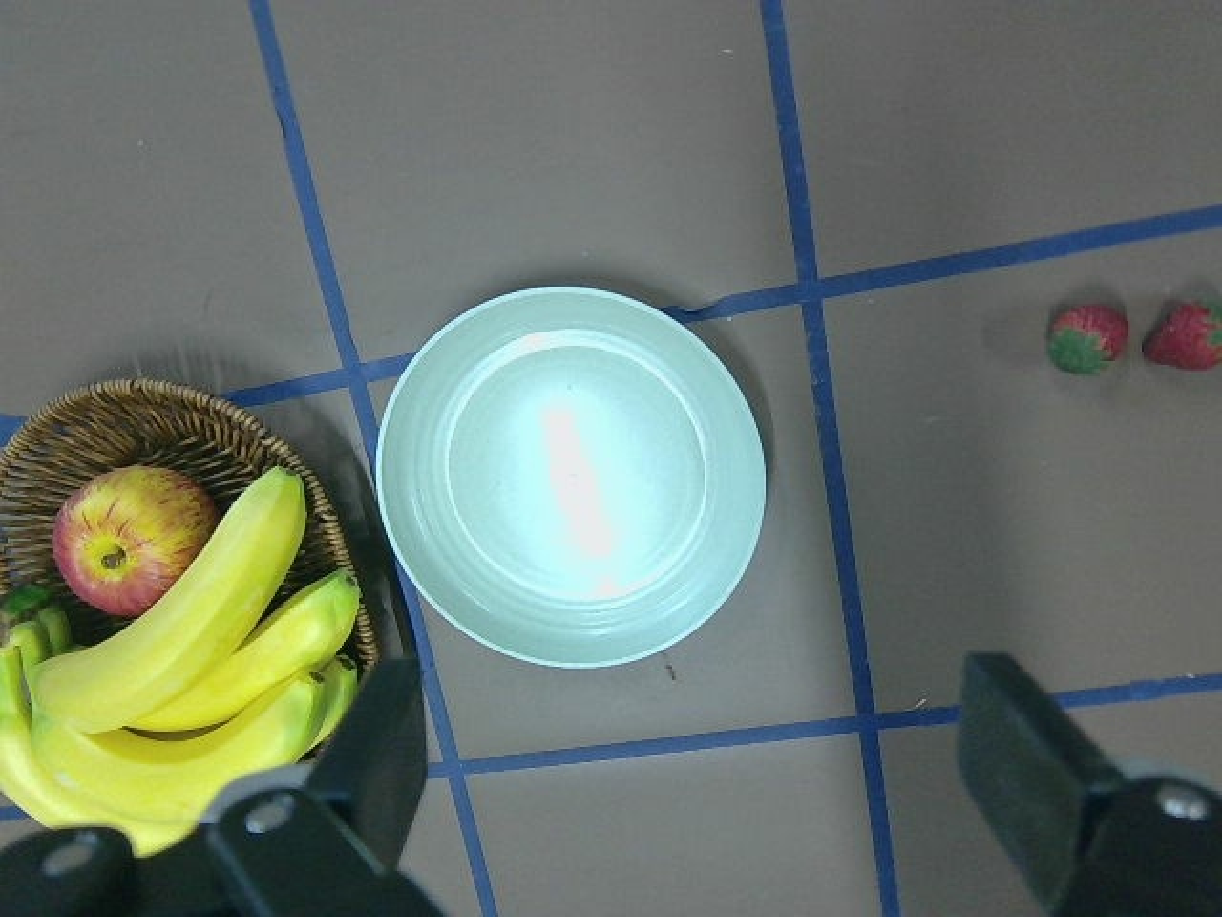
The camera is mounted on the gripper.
Tell me the distance from the camera to the pale mint plate. In cm, please. Answer in JSON.
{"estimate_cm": 46.1}
How far back from the lens is the strawberry located at (1089, 335), in cm? Answer in JSON.
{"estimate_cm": 39.8}
Would the pale mint plate make it through a 40 cm-wide passage? Answer in JSON.
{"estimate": true}
